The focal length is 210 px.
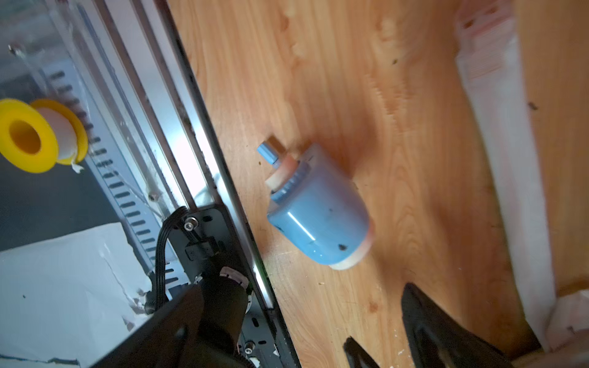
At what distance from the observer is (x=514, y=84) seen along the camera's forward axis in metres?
0.17

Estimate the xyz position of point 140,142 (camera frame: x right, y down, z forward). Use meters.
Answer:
(-0.153, -0.033, 0.200)

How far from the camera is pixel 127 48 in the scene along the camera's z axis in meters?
0.18

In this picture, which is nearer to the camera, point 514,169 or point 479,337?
point 514,169

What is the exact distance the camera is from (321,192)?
12.9 cm

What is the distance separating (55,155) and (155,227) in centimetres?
9.9

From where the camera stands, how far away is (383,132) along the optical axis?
19.3 cm

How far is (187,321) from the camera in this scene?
0.291ft

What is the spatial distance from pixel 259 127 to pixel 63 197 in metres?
0.22

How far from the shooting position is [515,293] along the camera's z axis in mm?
245

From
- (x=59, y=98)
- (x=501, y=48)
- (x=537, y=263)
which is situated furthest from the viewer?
(x=537, y=263)

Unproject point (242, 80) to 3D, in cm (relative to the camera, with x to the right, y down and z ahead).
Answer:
(-4.9, -8.2, 18.3)

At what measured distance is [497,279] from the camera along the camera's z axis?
0.24 m

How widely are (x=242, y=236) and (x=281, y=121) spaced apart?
0.416 ft

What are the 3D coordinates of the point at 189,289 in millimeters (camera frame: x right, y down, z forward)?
(-48, 47, 92)

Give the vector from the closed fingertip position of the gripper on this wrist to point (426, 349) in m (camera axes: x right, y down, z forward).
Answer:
(0.048, 0.010, -0.018)

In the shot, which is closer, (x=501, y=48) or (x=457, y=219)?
(x=501, y=48)

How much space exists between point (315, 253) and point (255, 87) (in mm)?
141

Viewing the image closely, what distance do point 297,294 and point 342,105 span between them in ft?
0.69

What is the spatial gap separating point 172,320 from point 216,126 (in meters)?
0.15

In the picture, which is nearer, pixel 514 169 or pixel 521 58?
pixel 521 58

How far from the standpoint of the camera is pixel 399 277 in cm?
24.2

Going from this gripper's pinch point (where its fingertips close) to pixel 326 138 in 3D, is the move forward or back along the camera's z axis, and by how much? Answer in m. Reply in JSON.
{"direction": "forward", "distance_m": 0.101}

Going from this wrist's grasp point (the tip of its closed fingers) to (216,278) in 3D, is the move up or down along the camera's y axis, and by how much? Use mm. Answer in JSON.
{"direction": "down", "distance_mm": 51}

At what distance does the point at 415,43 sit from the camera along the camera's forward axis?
6.73 inches

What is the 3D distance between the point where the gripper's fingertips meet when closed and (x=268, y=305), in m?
0.20

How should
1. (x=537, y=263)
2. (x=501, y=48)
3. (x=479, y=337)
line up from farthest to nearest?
(x=479, y=337) > (x=537, y=263) > (x=501, y=48)
